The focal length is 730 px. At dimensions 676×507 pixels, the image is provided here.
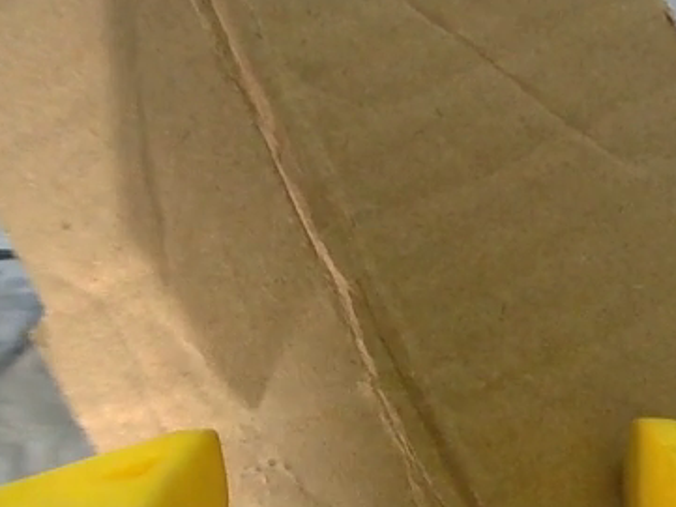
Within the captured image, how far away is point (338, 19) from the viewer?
8.2 cm

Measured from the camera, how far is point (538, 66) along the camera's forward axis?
8.7 cm

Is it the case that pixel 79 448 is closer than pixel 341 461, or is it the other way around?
pixel 341 461

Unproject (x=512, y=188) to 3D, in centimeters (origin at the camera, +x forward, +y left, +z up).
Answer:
(8.6, -2.1, 0.8)

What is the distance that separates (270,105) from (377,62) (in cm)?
1.3

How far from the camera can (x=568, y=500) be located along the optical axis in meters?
0.088

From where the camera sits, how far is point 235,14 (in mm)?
81

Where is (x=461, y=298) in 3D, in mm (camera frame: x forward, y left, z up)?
(85, -14, -5)

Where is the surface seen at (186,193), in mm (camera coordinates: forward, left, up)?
(92, 18, 7)

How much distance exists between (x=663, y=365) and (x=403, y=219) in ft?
0.127

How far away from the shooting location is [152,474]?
83mm

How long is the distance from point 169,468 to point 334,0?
0.055 meters

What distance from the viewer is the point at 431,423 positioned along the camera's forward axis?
0.279ft

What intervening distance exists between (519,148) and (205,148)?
0.038 metres

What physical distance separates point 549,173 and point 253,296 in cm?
3.9

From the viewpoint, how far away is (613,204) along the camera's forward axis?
0.088 m

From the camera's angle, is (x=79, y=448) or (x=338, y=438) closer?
(x=338, y=438)

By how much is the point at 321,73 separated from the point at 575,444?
2.10 inches

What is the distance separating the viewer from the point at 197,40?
84 mm

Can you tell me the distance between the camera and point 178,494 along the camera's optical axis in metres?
0.084

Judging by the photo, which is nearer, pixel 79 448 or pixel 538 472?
pixel 538 472
